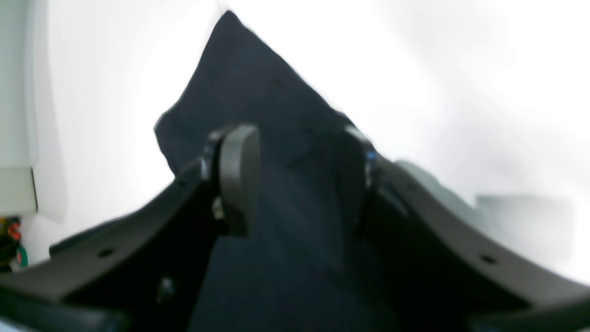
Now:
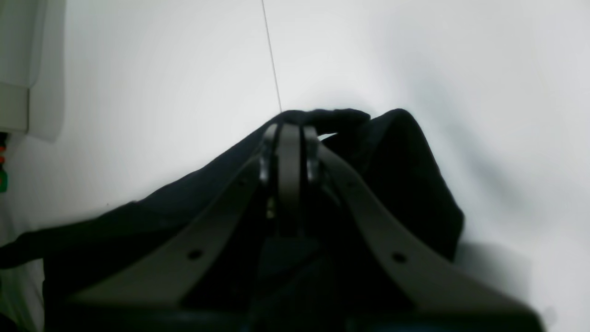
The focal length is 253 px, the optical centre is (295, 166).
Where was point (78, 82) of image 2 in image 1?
[74, 162]
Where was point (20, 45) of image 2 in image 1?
[17, 127]
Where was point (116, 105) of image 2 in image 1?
[111, 187]
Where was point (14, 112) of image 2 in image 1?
[22, 194]
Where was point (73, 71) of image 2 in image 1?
[67, 150]
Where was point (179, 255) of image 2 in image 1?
on the gripper
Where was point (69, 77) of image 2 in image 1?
[65, 157]
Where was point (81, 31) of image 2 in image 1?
[69, 109]
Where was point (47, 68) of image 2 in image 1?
[45, 147]
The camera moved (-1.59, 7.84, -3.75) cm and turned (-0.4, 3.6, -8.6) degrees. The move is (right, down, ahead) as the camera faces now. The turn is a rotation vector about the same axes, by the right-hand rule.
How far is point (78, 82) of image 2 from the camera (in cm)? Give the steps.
Match in image 1: (74, 162)
Lens distortion: small
With the camera's turn undone = (74, 162) rotated by (0.4, -3.6, 8.6) degrees = (48, 124)
Parallax in y = 124 - 82 = 42 px
Pixels from centre = 124 - 166 = -42 px
Depth = (focal length × move down - pixels from centre × move ahead) / parallax = (253 × 7.84 - (-42) × (-3.75)) / 42 = (1983.52 - 157.5) / 42 = 1826.02 / 42 = 43.5 cm
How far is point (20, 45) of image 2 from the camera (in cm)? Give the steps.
Match in image 1: (17, 127)
Lens distortion: too large to triangulate
Depth by eye ≈ 51.0 cm
